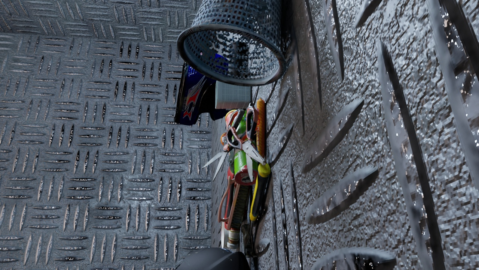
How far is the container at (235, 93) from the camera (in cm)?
113.3
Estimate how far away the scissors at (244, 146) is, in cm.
86.7
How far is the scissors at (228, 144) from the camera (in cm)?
95.4
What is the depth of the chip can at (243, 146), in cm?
98.7
